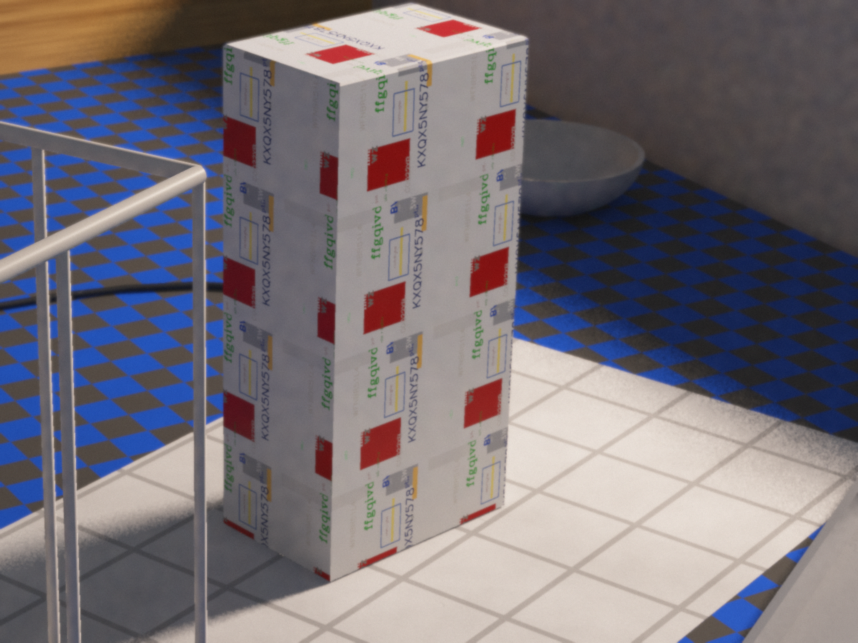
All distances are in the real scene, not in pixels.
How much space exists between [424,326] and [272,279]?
5.6cm

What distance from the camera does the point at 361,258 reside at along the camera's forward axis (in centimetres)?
76.5

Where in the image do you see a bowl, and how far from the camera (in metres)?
(574, 161), 1.202 metres

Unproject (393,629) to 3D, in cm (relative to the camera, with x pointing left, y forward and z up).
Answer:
(1.2, 77.7, -10.4)

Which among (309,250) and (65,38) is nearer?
(309,250)

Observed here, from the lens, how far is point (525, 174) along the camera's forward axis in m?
1.198

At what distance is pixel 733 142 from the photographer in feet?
3.929

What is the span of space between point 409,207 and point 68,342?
0.281 meters

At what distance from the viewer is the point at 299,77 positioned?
747 mm

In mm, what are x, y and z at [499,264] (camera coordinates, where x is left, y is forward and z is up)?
(-25, 817, 20)

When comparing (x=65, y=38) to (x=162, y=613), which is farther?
(x=65, y=38)

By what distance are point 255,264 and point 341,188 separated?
5.6 centimetres

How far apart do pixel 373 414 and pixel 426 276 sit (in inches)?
2.01

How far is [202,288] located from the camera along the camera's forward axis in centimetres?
55.2

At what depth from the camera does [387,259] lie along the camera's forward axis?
0.775 metres

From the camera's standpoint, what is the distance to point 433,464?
2.707 ft

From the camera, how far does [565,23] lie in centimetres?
130.1
